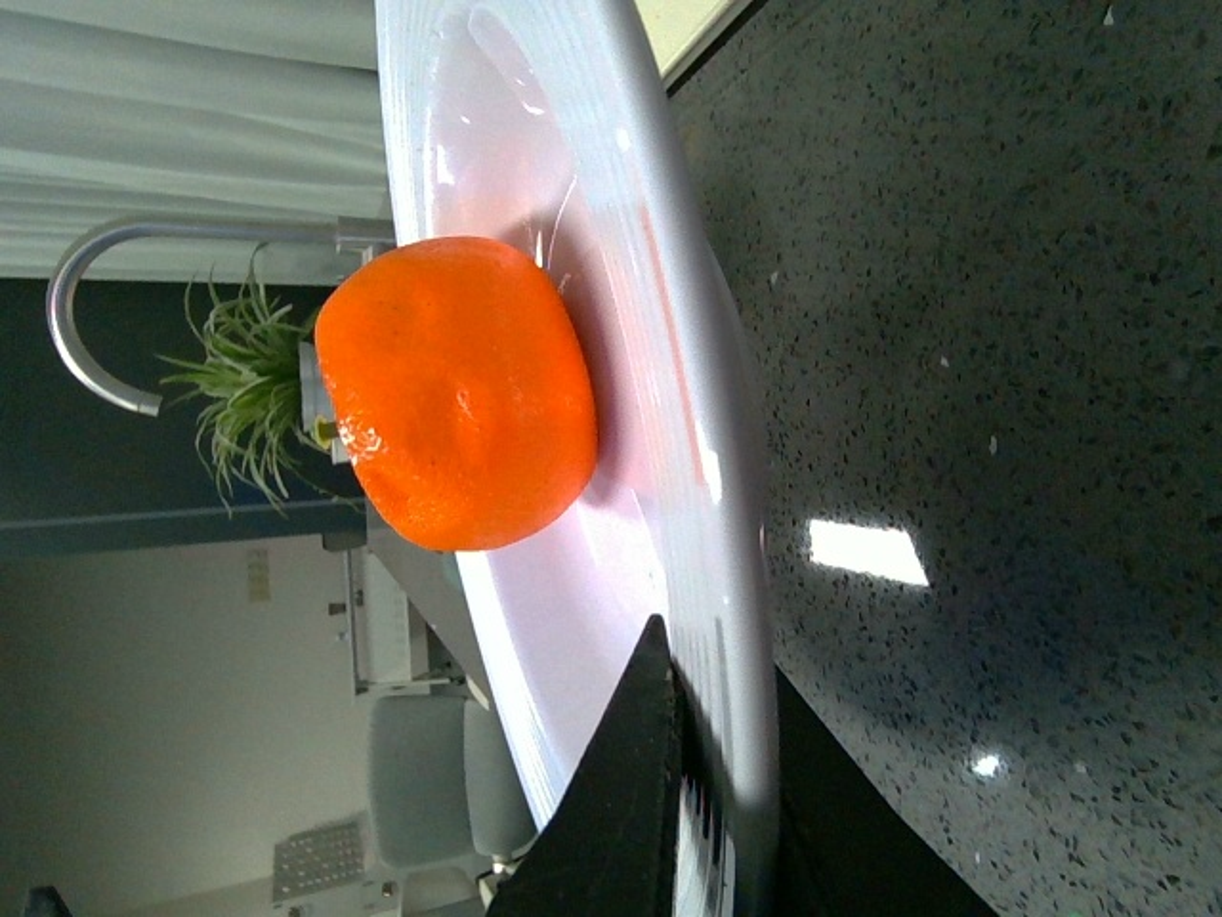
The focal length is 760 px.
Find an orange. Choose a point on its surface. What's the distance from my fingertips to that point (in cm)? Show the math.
Where the fingertips would meet: pixel (671, 639), depth ≈ 10.0 cm
Orange: pixel (451, 363), depth ≈ 14.2 cm
Forward = object depth - fingertip depth = 14.2 - 10.0 = 4.2 cm
Right of the fingertips ≈ -3.8 cm
Down from the fingertips ≈ -4.2 cm
Straight-line distance = sqrt(forward^2 + right^2 + down^2) = sqrt(4.2^2 + (-3.8)^2 + (-4.2)^2) = 7.1 cm
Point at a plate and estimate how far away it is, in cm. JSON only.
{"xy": [478, 142], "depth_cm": 17.4}
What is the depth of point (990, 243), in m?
0.176
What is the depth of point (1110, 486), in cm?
15.3
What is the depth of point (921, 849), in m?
0.063
